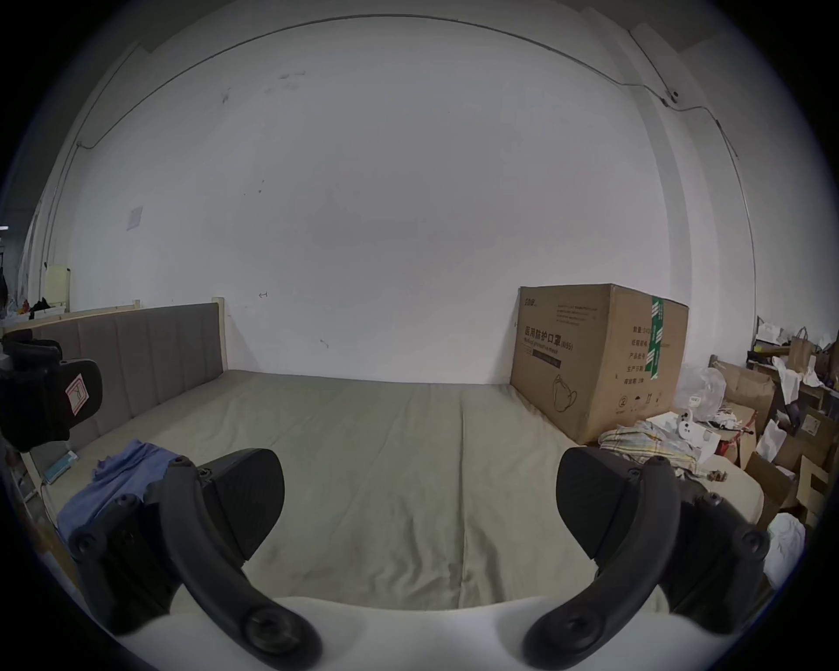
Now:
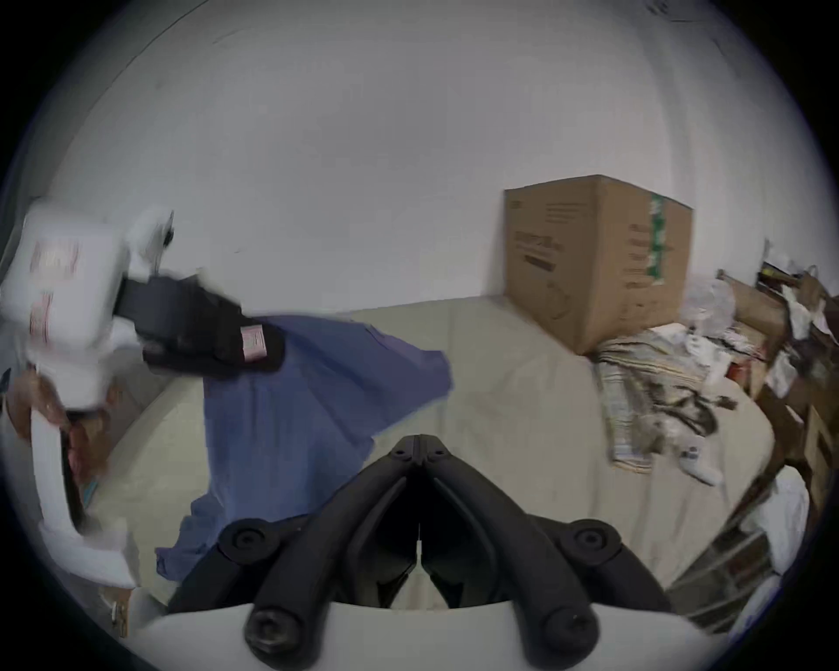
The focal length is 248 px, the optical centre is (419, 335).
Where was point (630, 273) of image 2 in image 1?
[631, 370]
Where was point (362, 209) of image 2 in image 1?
[389, 287]
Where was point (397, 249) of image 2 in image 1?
[416, 331]
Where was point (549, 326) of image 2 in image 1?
[553, 417]
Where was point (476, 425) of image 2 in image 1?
[491, 505]
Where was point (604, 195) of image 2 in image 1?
[615, 302]
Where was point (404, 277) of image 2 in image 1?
[418, 358]
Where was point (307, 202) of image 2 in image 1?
[340, 269]
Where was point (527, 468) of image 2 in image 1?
[540, 542]
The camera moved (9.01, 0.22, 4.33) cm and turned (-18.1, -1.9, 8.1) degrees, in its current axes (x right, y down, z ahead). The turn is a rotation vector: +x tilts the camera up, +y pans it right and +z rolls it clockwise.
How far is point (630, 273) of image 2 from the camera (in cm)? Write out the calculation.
In image 1: (631, 370)
Lens distortion: too large to triangulate
Estimated depth ~ 51.6 cm
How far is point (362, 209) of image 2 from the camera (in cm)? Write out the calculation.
In image 1: (389, 287)
Lens distortion: too large to triangulate
Estimated depth ~ 94.1 cm
